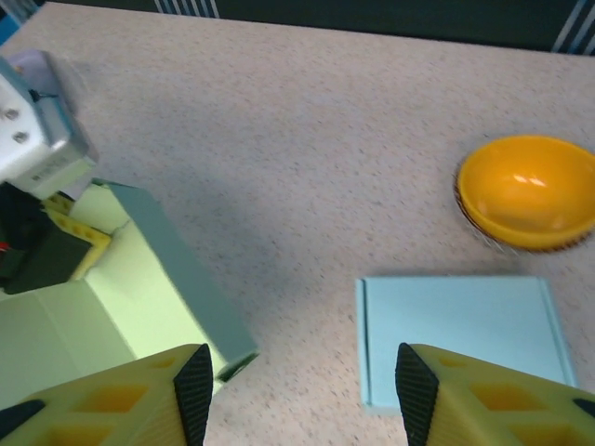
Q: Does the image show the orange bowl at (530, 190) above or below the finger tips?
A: The orange bowl at (530, 190) appears above the finger tips in the image.
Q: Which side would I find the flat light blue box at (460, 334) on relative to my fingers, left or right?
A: Right!
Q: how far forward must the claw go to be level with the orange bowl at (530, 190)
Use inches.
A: I'd say 9.7 inches.
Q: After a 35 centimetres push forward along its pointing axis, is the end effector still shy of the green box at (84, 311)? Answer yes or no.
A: no
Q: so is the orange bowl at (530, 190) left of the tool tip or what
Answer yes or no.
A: no
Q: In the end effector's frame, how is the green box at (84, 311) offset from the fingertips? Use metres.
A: The gripper should go 0.168 metres left, 0.110 metres down and 0.152 metres forward.
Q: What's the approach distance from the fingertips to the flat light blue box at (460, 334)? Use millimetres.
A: That'd be 148 millimetres.
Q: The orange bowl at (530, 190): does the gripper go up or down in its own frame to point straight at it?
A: It's down.
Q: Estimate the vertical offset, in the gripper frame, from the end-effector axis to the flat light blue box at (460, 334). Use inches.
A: It's 5.1 inches down in the gripper's frame.
